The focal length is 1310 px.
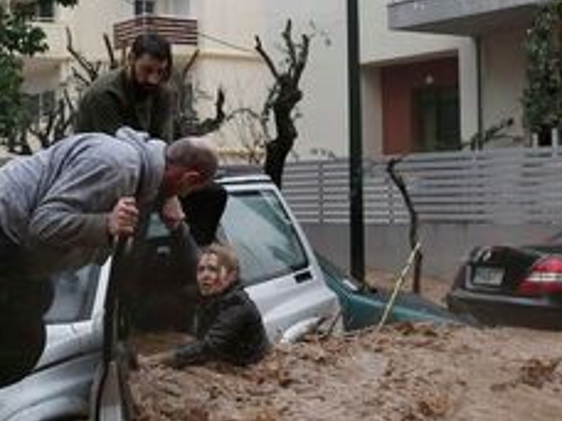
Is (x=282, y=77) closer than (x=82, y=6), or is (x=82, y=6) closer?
(x=282, y=77)

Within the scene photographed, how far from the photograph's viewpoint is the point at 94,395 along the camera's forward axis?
4.58m

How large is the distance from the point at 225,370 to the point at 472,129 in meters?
17.0

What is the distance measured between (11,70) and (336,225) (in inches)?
291

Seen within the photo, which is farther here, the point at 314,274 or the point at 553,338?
the point at 553,338

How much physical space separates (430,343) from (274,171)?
1108 cm

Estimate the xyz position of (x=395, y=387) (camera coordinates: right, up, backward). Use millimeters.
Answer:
(494, -763, -5599)

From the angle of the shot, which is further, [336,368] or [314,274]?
[314,274]

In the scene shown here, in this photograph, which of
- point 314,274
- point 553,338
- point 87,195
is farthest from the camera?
point 553,338

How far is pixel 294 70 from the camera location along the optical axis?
17458 mm

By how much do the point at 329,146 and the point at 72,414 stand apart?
21707mm

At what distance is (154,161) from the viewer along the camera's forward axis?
4507mm

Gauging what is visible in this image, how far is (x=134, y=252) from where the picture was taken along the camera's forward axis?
16.6 feet

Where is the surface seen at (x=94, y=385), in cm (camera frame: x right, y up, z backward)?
(-64, -61, -461)

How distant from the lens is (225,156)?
29.8 m

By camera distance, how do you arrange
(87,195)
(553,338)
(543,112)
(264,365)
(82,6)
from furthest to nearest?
(82,6) > (543,112) > (553,338) > (264,365) > (87,195)

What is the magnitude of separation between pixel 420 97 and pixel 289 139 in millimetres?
7586

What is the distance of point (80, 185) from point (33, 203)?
207 mm

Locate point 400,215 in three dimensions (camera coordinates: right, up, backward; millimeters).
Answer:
(1743, -72, -18942)

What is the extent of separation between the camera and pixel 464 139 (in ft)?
72.0

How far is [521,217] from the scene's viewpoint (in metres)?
16.7

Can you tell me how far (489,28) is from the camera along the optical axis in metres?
21.2

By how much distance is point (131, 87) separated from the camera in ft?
20.8
